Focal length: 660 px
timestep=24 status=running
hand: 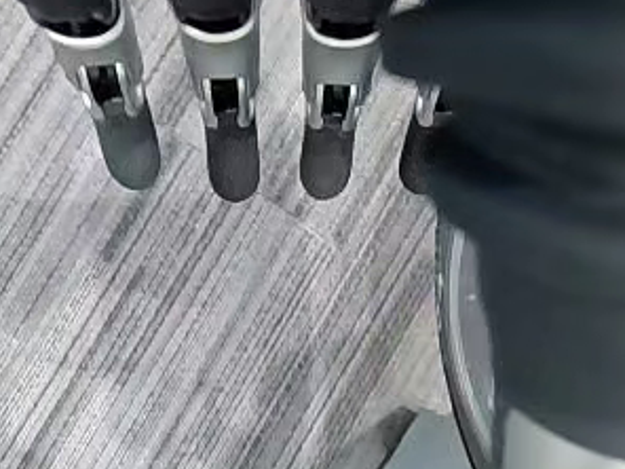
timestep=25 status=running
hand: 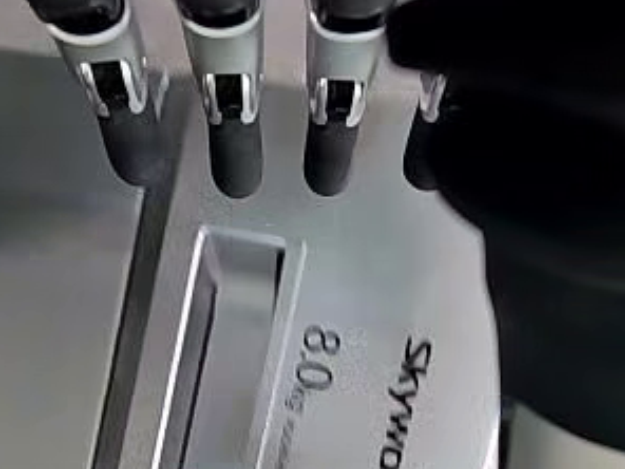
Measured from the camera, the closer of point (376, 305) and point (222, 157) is point (222, 157).
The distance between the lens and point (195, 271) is 10 in.
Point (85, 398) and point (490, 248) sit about 9 in from each other.
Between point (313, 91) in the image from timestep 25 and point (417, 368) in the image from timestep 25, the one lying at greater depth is point (417, 368) in the image from timestep 25.
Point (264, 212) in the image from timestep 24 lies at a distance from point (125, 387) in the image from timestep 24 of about 8 in.
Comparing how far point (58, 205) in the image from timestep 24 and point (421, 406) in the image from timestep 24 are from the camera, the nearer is point (58, 205) in the image from timestep 24.
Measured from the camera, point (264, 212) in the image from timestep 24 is 24 in away.
